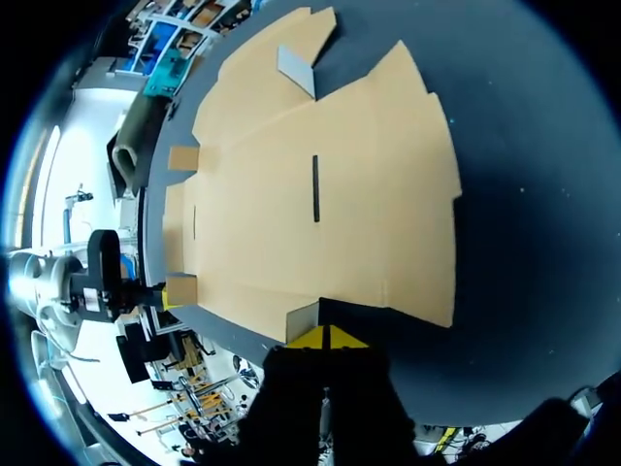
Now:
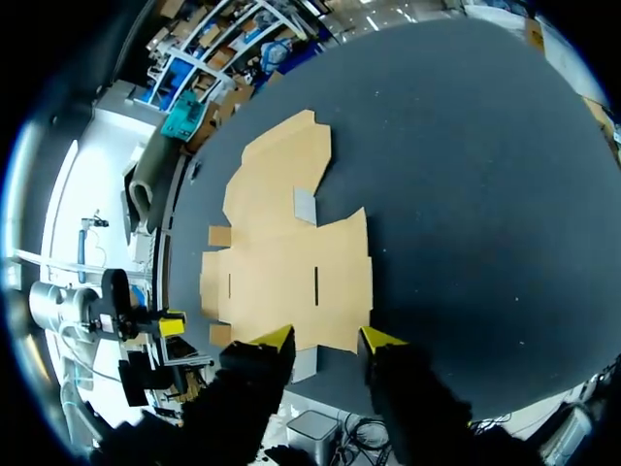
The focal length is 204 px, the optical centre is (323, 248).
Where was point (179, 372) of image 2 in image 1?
[176, 339]
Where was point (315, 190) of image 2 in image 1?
[313, 62]
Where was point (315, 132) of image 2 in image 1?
[312, 18]
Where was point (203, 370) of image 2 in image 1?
[198, 334]
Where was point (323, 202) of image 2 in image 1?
[325, 72]
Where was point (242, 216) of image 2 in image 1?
[213, 131]
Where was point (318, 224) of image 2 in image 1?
[318, 97]
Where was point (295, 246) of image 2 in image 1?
[280, 134]
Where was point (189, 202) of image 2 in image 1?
[164, 144]
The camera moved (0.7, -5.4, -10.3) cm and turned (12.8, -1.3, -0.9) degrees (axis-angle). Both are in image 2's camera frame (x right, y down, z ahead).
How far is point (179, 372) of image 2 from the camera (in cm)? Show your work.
Match in image 1: (176, 339)
Lens distortion: too large to triangulate
Depth ≈ 141.5 cm
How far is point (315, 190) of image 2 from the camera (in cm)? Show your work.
Match in image 1: (313, 62)
Lens distortion: too large to triangulate
Depth ≈ 25.7 cm
